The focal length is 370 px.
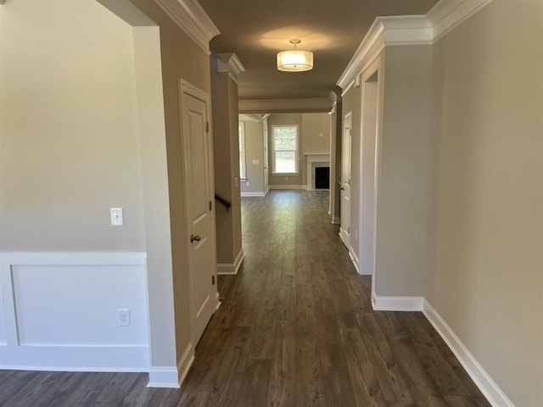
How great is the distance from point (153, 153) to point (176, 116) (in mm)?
347

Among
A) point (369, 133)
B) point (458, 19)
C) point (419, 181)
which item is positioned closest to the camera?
point (458, 19)

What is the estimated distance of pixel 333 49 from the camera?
160 inches

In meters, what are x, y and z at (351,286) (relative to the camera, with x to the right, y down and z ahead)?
(0.89, 0.92, 4.15)

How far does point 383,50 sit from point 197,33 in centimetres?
157

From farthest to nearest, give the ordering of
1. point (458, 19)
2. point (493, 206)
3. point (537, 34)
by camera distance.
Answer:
point (458, 19), point (493, 206), point (537, 34)

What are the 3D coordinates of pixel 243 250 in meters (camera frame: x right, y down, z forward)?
(-0.42, 0.71, 5.67)

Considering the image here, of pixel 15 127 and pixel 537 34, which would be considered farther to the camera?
pixel 15 127

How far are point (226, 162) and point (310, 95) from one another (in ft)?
12.8

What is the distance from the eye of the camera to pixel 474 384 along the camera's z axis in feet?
7.79

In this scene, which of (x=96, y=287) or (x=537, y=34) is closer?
(x=537, y=34)

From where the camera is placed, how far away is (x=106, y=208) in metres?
2.43

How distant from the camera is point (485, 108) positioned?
2.28 metres

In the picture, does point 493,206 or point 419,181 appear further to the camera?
point 419,181

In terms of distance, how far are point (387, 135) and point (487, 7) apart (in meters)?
1.19

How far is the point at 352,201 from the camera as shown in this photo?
5.06 metres

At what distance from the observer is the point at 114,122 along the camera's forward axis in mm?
2354

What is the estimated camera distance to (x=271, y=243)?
604 centimetres

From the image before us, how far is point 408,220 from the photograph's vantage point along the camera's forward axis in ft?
10.9

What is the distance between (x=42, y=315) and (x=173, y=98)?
67.8 inches

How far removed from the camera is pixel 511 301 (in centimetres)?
200

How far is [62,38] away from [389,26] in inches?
96.1

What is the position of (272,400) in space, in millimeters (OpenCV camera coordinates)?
(8, 1201, 2281)
